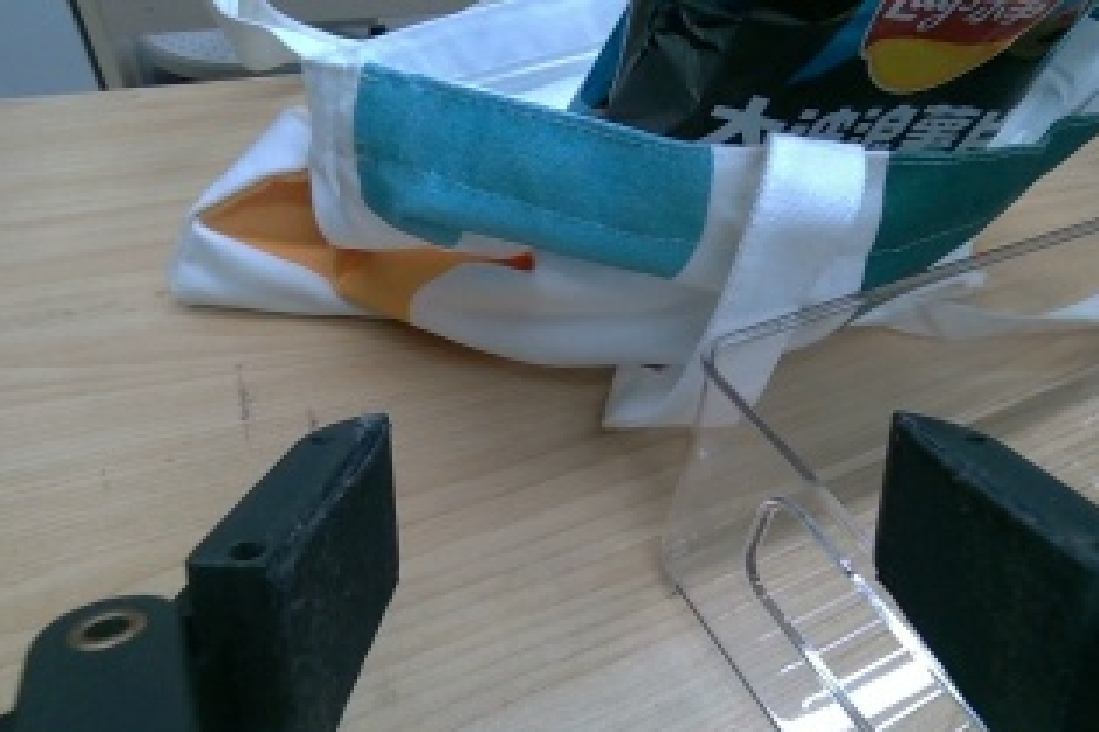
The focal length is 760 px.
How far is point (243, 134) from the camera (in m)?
0.397
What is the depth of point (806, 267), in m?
0.175
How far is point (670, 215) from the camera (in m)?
0.182
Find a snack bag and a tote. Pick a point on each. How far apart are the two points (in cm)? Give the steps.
Snack bag: pixel (883, 75), depth ≈ 19.8 cm
Tote: pixel (432, 201), depth ≈ 19.1 cm
Offset across the image ≈ 12.3 cm
Depth offset = 19.8 − 19.1 = 0.7 cm
Distance = √(offset across the image² + depth offset²) = √(12.3² + 0.7²) = 12.3 cm
